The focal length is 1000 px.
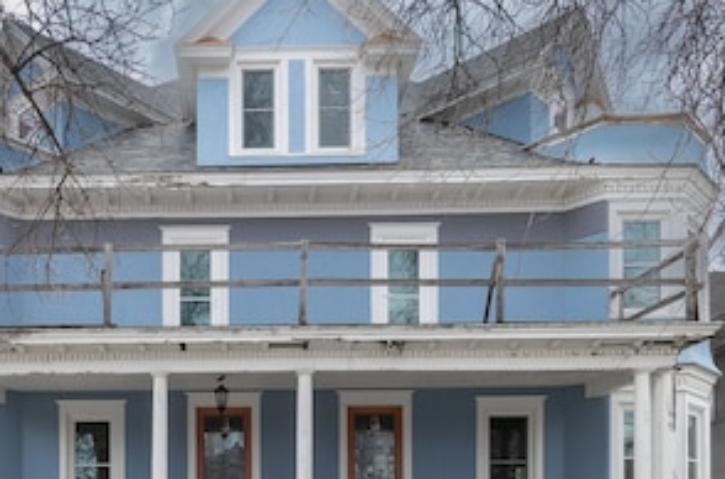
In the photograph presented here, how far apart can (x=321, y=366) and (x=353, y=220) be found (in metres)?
3.31

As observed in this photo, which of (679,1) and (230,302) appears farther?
(230,302)

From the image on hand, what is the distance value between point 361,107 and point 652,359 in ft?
18.4

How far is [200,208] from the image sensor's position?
50.0ft

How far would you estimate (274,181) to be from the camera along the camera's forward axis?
48.8 ft

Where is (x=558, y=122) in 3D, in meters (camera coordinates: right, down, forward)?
(3.11, -1.84, 16.62)

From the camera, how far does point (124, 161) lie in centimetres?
1559

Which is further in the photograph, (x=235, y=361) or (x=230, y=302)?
(x=230, y=302)

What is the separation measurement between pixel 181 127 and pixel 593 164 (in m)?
6.71

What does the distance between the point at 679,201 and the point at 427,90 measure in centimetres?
519

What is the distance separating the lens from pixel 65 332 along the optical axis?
1227 centimetres

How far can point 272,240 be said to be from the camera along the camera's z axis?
1530cm

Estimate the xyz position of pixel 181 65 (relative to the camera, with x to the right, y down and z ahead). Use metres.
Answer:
(-2.80, -2.66, 15.58)

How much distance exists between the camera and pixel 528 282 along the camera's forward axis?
13.1 metres

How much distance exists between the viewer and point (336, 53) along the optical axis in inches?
614

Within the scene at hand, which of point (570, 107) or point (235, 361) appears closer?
point (235, 361)

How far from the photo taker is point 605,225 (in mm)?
15315

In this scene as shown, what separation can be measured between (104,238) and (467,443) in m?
6.36

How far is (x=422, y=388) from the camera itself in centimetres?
1519

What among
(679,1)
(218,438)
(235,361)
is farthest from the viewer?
(218,438)

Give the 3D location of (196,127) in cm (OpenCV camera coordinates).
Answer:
(-272, -181, 1637)

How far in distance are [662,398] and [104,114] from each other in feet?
33.0

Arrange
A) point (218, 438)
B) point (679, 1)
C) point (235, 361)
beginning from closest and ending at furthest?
point (679, 1) < point (235, 361) < point (218, 438)
